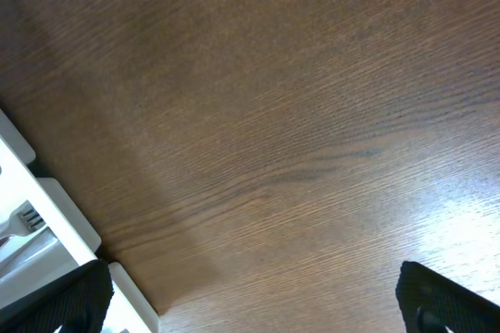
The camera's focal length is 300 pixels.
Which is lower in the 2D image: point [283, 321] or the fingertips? point [283, 321]
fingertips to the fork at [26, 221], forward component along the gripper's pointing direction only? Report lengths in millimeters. 174 mm
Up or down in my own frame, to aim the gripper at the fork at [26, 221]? down
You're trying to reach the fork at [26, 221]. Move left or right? left
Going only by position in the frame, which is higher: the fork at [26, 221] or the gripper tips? the fork at [26, 221]
